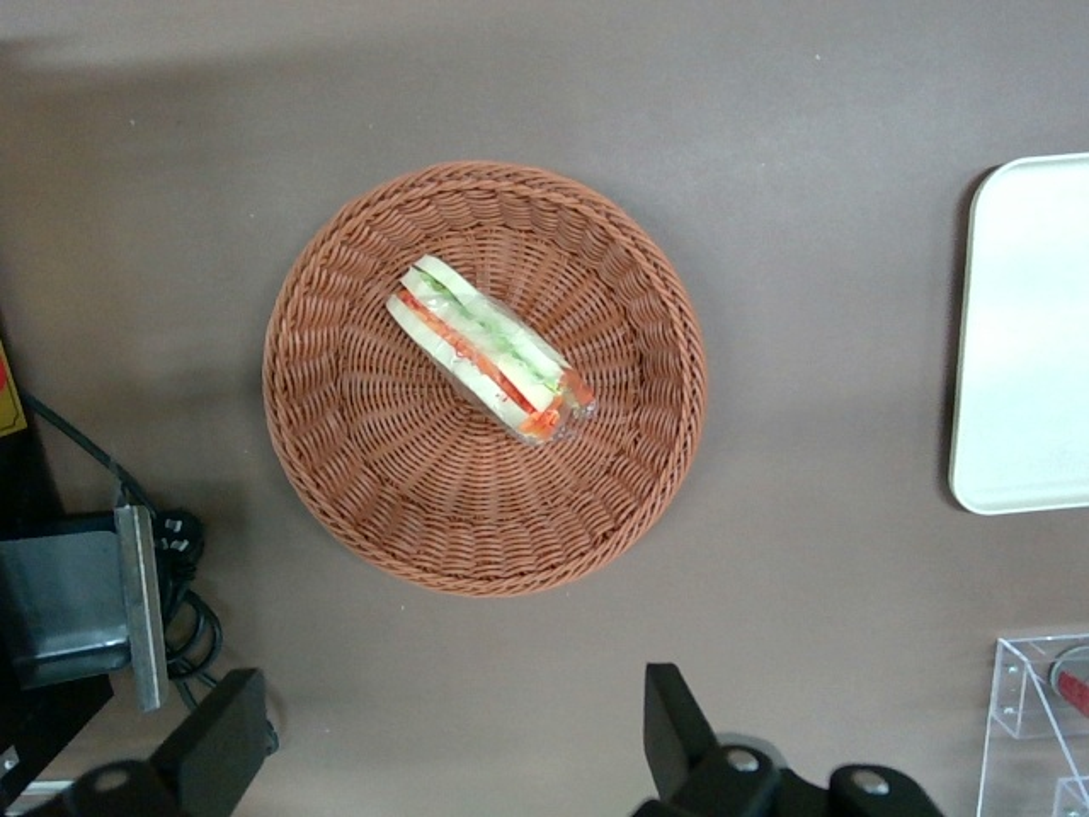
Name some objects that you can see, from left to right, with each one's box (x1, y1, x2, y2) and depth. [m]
1. brown wicker basket: [264, 162, 706, 596]; 0.478 m
2. wrapped sandwich: [386, 255, 596, 444]; 0.396 m
3. white tray: [949, 153, 1089, 514]; 0.509 m
4. clear acrylic box: [977, 633, 1089, 817]; 0.581 m

